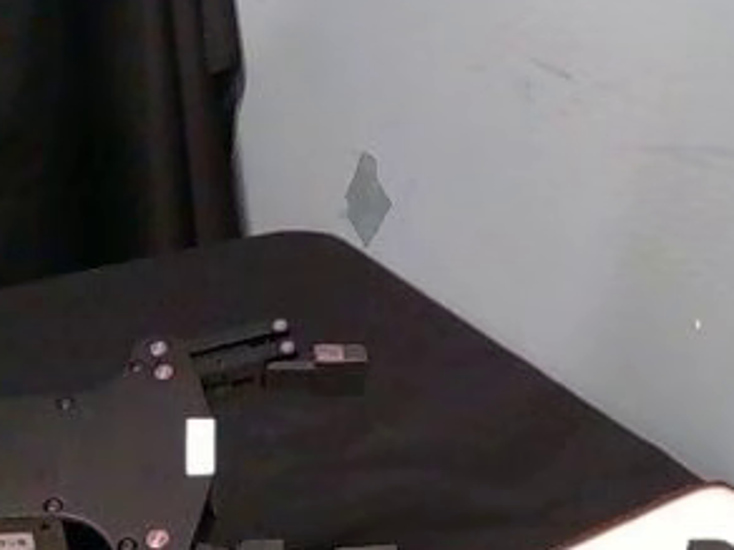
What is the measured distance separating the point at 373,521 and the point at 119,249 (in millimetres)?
591

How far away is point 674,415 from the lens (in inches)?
19.52

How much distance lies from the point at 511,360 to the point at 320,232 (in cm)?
27.8

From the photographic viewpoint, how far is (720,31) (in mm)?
417

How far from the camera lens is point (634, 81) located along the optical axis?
0.471 meters

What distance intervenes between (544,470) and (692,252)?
129mm

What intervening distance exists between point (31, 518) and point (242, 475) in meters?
0.233

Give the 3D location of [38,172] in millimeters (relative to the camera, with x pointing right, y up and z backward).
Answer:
(-290, 92, -902)

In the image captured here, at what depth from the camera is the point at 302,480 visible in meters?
0.488

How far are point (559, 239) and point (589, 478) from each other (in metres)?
0.140

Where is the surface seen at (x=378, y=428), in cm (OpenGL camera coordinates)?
(0.7, -8.1, -52.8)

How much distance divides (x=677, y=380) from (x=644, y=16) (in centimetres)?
18.0

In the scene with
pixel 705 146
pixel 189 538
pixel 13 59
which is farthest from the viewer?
pixel 13 59

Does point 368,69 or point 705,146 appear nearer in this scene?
point 705,146

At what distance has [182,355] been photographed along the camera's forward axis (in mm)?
307

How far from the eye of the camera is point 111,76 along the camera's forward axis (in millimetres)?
907

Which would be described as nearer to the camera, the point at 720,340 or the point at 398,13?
the point at 720,340

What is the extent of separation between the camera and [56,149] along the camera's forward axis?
90.5 cm

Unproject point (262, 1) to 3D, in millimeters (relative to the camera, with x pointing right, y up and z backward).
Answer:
(-86, 228, -828)

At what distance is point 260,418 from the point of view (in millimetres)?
544

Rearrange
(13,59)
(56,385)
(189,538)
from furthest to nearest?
(13,59)
(56,385)
(189,538)

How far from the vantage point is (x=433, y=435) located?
0.519m

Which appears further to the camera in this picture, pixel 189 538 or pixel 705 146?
pixel 705 146
